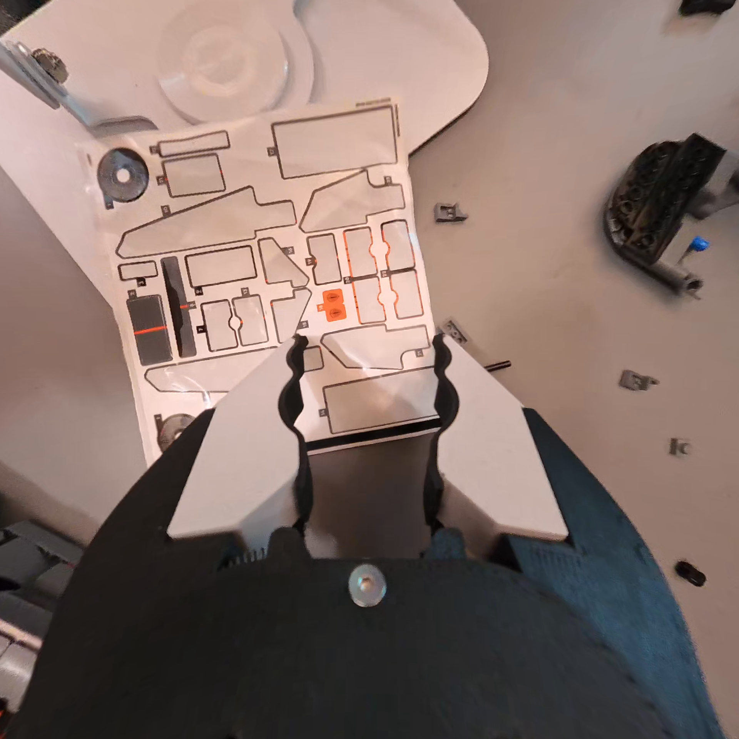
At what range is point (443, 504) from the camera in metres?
0.07

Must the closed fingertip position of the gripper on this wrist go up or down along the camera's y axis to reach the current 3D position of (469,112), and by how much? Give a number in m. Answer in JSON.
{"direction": "up", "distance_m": 0.116}

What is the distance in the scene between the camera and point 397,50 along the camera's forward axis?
156 millimetres

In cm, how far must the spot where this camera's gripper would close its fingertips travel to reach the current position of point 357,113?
11.3

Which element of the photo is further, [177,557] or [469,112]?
[469,112]

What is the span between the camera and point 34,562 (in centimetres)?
13.1

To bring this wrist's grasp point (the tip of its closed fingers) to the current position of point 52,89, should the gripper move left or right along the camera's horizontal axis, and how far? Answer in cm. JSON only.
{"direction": "left", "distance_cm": 13.6}

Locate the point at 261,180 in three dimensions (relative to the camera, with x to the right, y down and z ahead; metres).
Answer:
(-0.053, -0.092, 0.151)

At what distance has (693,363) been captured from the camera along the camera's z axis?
155mm

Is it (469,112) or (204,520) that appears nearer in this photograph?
(204,520)

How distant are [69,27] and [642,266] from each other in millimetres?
307

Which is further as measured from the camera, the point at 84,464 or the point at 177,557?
the point at 84,464

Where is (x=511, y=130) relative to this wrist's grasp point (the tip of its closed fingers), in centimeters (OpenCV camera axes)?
(7.3, -10.7, 0.7)

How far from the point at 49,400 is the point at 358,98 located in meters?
0.21

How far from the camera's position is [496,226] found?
0.16 m

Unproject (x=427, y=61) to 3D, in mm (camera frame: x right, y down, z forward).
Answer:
(29, -155, 156)

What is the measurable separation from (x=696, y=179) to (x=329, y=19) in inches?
7.67

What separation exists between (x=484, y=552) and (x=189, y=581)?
0.184 feet

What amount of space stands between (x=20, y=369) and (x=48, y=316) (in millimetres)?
29

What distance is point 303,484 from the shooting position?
73 mm

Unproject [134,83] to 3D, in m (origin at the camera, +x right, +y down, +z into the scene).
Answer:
(-0.113, -0.137, 0.149)

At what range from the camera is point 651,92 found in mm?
160

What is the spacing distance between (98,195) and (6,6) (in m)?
0.12

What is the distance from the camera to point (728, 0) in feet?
0.51

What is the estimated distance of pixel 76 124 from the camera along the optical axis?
15.1 centimetres
